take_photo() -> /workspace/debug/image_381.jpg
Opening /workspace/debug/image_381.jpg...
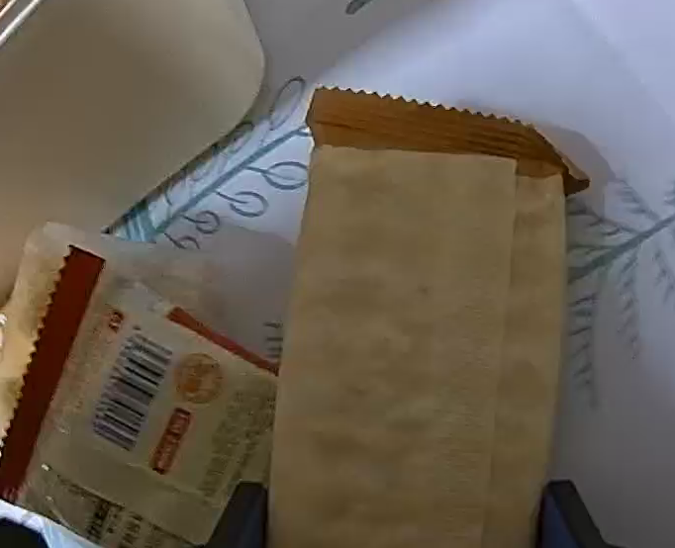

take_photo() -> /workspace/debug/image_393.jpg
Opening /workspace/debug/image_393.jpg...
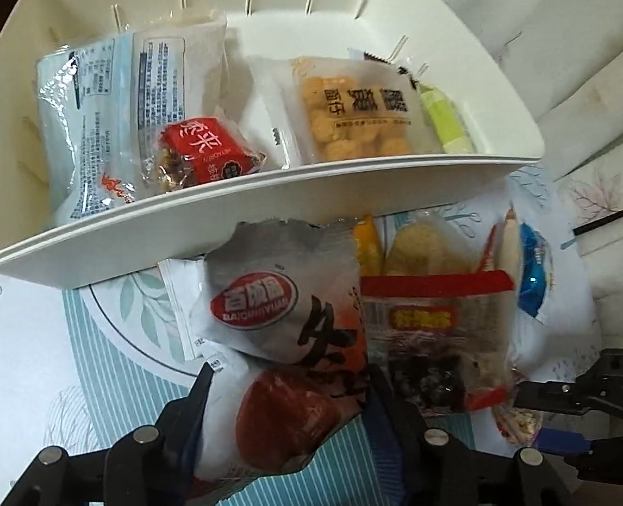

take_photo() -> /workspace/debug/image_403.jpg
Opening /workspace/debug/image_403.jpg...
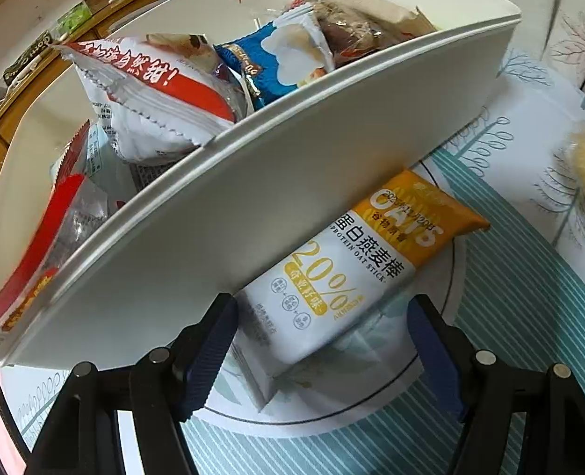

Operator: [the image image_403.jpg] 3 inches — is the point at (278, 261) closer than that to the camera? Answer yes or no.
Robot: No
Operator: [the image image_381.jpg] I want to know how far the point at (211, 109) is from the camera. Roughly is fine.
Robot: The camera is 7 inches from the point at (211, 109).
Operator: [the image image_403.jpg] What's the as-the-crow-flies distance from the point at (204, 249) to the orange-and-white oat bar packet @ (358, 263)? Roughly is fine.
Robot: Approximately 2 inches.
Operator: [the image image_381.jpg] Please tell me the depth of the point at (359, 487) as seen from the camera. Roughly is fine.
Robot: Close to 4 inches.
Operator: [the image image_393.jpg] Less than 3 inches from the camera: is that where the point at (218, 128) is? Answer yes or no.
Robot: No
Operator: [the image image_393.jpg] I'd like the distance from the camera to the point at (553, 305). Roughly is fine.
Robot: 10 inches from the camera.
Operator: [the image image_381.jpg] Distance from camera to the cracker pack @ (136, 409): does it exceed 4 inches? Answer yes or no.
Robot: Yes
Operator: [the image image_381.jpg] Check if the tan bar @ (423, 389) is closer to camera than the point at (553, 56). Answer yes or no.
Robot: Yes
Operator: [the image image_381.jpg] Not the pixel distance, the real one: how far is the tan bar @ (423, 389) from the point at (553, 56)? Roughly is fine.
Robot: The distance is about 4 inches.
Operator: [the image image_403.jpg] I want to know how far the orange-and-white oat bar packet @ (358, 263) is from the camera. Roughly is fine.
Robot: 4 inches.
